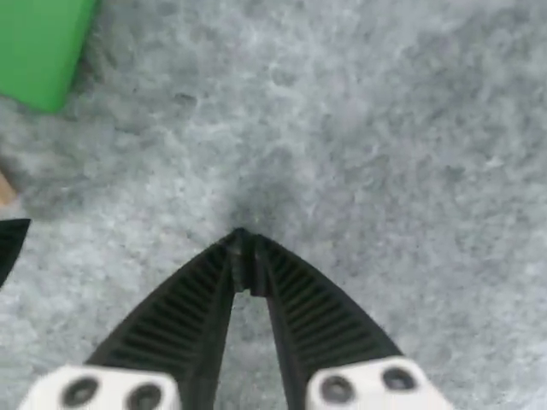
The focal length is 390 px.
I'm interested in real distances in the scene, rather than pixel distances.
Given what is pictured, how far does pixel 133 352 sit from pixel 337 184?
0.273ft

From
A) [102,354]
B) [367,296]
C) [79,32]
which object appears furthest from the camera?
[367,296]

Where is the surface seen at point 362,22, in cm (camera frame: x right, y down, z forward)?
(2.9, -5.5, 12.0)

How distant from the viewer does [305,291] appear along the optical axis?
4.15 inches

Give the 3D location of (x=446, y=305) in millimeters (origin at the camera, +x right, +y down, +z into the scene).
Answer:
(68, 40, 150)

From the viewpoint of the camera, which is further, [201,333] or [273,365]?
[273,365]

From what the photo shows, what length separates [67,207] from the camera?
14.0cm

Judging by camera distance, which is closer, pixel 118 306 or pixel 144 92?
pixel 144 92

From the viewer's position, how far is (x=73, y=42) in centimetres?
10.9

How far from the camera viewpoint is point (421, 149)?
5.18 inches

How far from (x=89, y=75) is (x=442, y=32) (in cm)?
11.2

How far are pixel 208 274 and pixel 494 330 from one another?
0.118m

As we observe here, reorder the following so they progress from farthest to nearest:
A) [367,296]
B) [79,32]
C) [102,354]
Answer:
[367,296] → [79,32] → [102,354]

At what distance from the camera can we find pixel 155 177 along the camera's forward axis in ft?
0.448

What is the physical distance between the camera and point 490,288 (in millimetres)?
148

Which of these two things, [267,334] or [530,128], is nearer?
[530,128]

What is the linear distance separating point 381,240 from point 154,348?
0.089 metres

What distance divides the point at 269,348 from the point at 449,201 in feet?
0.295

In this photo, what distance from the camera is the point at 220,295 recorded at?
0.107 metres

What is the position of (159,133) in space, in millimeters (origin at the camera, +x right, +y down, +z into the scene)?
(-37, -23, 132)

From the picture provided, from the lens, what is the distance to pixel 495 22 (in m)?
0.119

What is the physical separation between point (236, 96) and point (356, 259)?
7.3 cm

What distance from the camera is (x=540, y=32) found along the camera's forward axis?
0.393 feet
